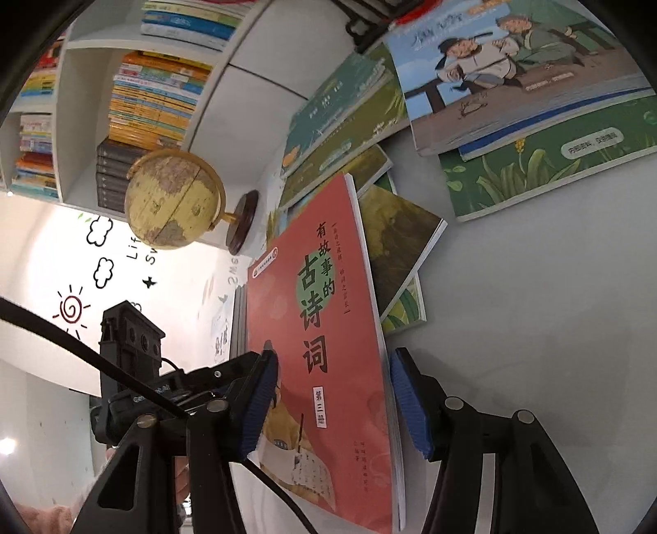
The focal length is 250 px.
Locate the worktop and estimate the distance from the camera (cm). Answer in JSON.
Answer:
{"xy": [534, 312], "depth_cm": 7.5}

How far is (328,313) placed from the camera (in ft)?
0.500

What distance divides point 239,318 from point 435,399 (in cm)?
28.9

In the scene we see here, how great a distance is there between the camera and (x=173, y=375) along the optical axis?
0.468ft

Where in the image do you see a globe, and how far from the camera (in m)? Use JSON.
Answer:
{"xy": [174, 199], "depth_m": 0.326}

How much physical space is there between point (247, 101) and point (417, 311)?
1.465 feet

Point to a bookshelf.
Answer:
(62, 136)

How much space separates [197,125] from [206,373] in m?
0.447

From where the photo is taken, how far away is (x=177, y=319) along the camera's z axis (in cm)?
149.2

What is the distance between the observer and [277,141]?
421 mm

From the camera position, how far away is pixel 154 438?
55 millimetres

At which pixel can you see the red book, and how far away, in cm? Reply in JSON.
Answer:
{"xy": [324, 328], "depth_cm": 15.4}

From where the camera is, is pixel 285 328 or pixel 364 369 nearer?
pixel 364 369

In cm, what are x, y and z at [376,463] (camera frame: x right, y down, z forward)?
(2.3, 8.7, 10.4)

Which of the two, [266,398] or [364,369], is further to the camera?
[364,369]

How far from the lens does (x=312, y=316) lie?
16.5 cm

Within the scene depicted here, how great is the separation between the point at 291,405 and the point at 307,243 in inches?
4.67

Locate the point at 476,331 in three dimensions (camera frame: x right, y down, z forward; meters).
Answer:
(0.062, 0.018, 0.094)

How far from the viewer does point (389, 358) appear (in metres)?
0.128

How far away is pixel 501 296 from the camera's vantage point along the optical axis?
3.44 inches
